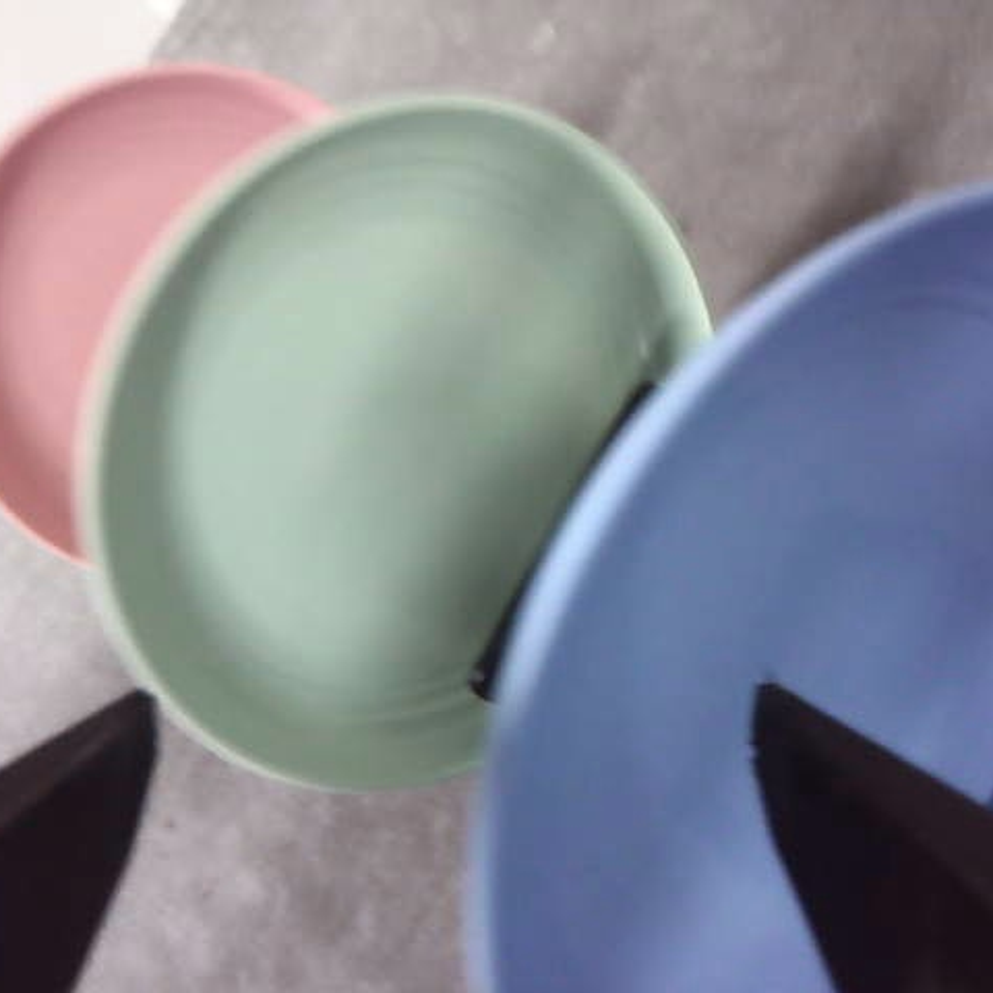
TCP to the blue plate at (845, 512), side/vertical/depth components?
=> Right 7.3 centimetres, then up 0.6 centimetres, then forward 5.7 centimetres.
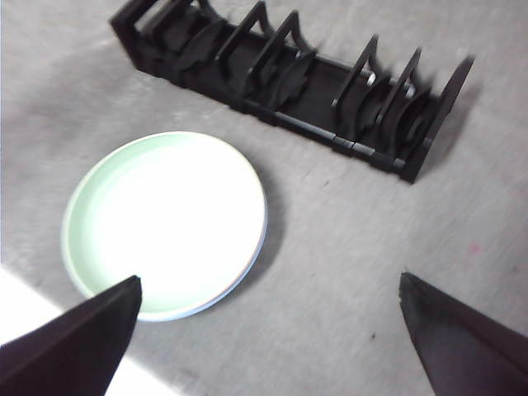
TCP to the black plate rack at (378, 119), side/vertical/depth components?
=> Right 10.3 centimetres, then up 1.2 centimetres, then forward 25.5 centimetres.
